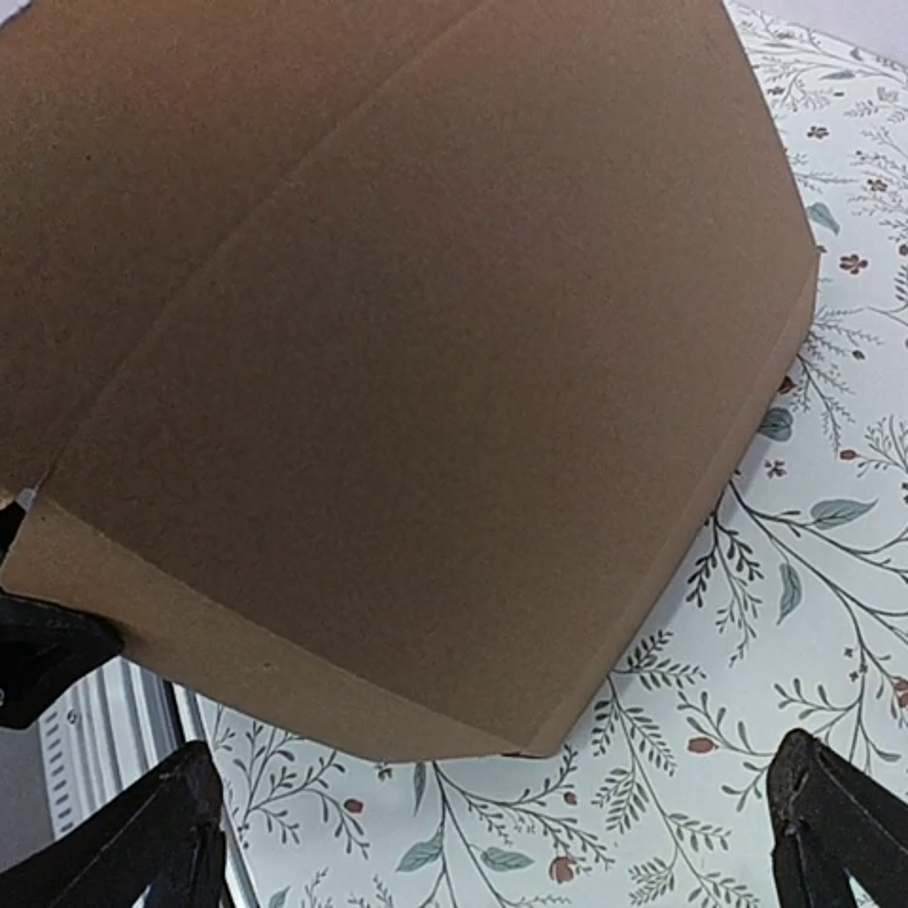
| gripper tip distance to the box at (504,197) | 11.8 cm |
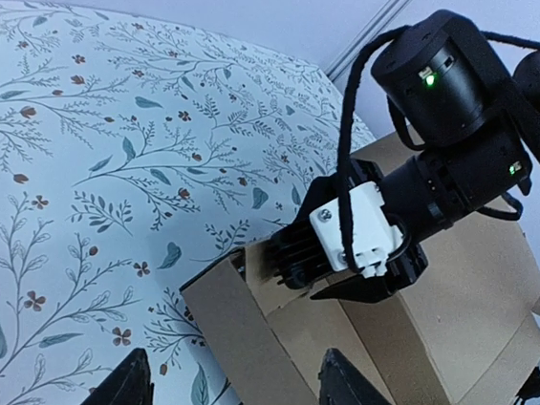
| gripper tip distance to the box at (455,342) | 30.9 cm |
